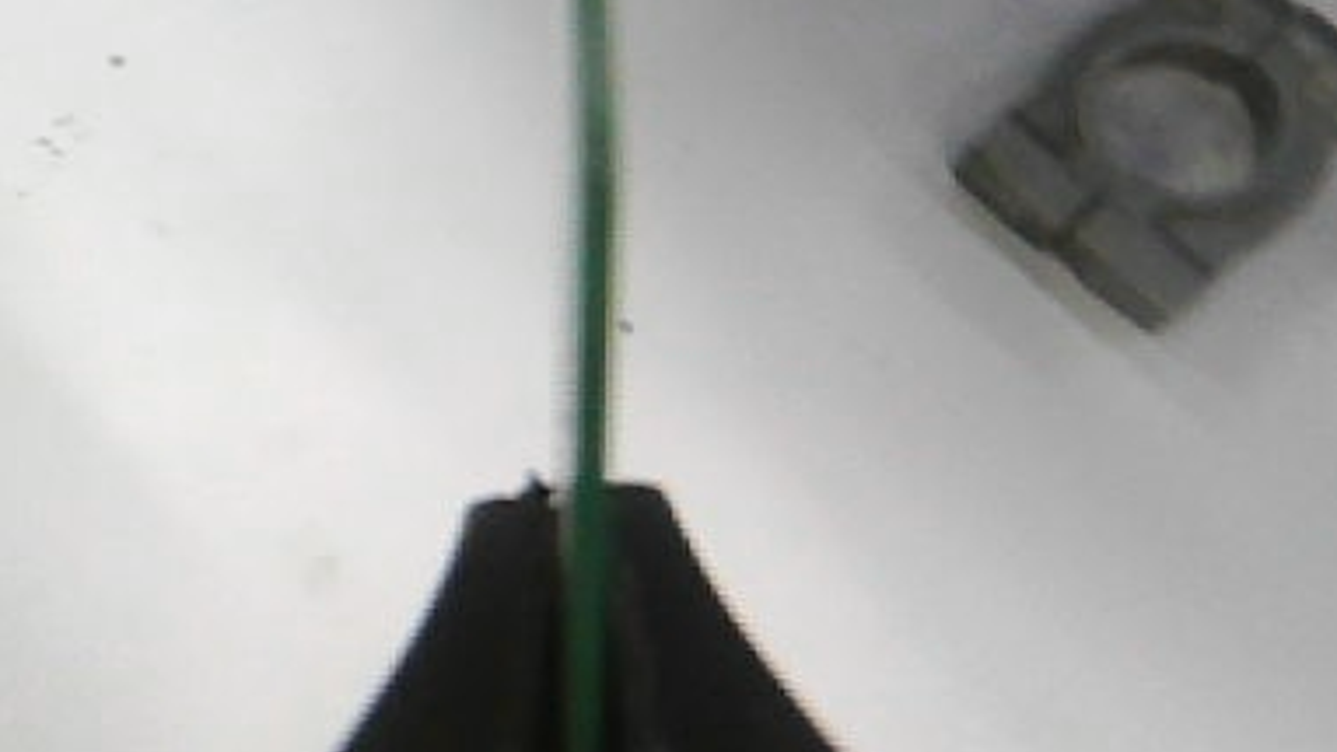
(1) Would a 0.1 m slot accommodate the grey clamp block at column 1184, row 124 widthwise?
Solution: Yes
